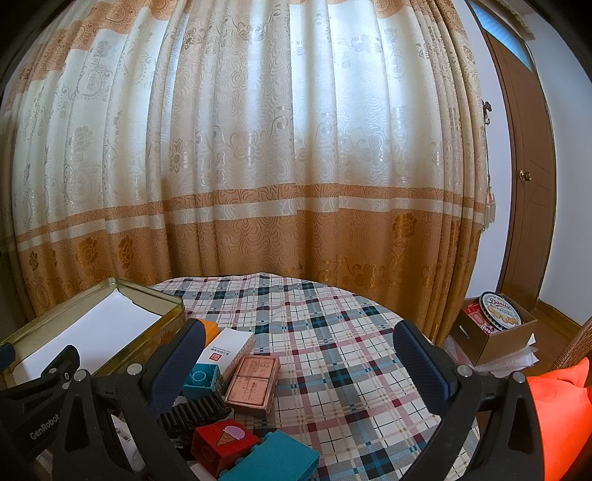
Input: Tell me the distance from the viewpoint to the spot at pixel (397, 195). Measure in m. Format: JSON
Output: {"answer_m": 0.622}
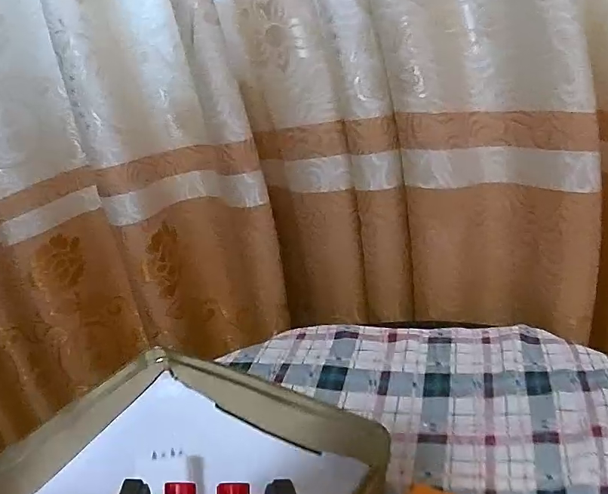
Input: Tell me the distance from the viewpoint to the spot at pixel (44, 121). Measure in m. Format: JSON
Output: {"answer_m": 0.528}
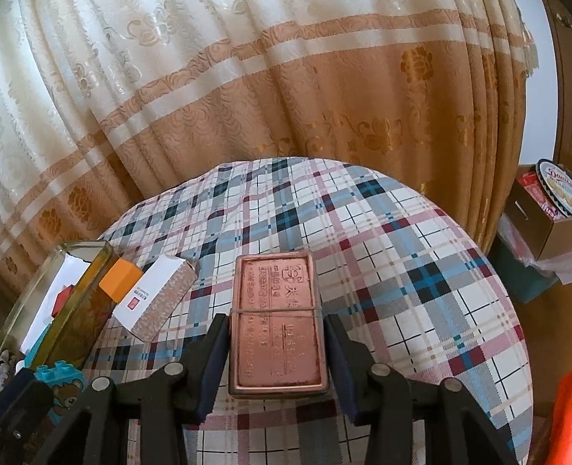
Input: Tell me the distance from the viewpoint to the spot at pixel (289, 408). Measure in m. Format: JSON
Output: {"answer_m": 0.109}
